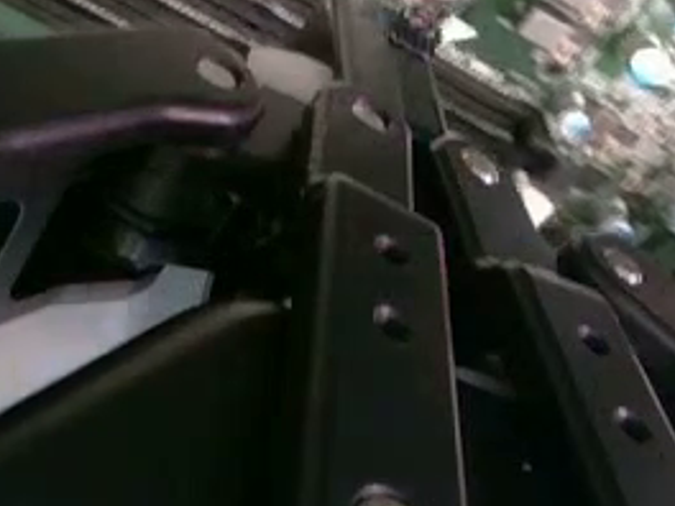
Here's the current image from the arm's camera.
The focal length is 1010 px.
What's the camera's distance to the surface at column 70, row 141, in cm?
Approx. 9.0cm

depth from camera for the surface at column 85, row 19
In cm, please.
Approx. 20.9cm

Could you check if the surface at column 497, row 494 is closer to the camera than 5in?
Yes

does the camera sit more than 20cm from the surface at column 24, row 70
No

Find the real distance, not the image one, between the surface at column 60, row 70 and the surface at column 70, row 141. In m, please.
Approx. 0.009m

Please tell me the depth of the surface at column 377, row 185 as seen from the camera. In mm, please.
Approx. 107mm

